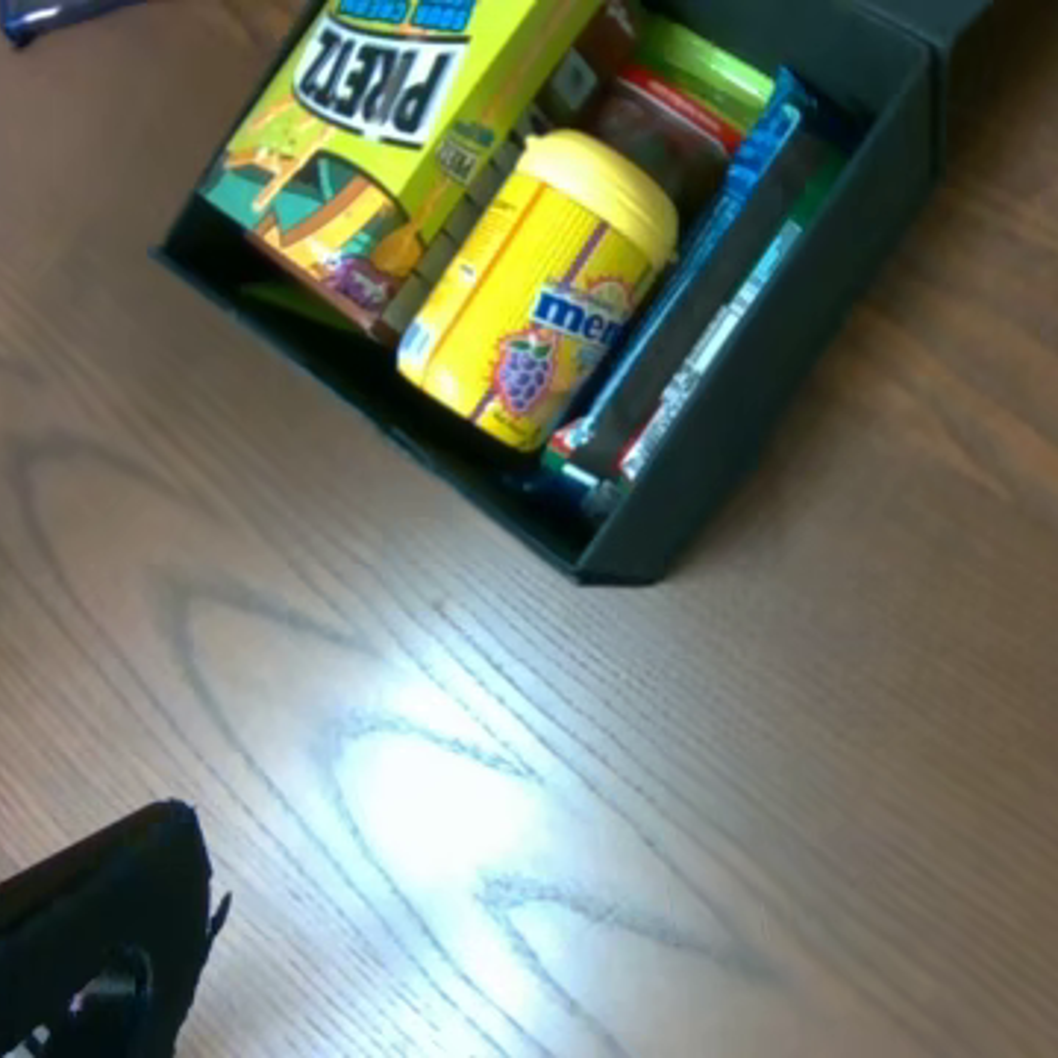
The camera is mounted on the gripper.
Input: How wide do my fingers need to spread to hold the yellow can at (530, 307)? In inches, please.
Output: Roughly 2.2 in.
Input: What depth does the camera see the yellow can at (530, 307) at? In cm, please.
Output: Roughly 28.7 cm.
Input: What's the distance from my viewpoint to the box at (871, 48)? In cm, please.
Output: Roughly 28.0 cm.
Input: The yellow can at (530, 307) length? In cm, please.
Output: Roughly 9.1 cm.
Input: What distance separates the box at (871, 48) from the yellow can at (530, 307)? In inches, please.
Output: Roughly 5.0 in.
